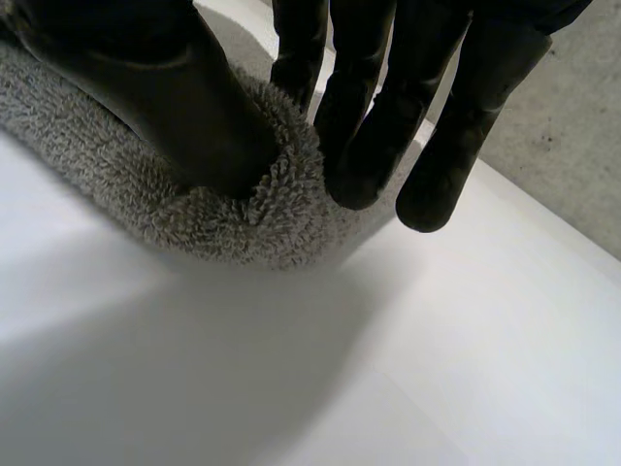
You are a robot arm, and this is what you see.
pixel (549, 160) distance to camera ... 55.1 centimetres
lens-to-pixel (501, 123) distance ... 57.5 centimetres
pixel (501, 123) → pixel (565, 186) length ... 12.9 centimetres
measured depth of pixel (535, 71) ... 53.9 centimetres
range to pixel (616, 238) ... 52.4 centimetres
camera range to pixel (565, 186) ... 54.6 centimetres
distance pixel (616, 238) to pixel (535, 71) ... 26.0 centimetres
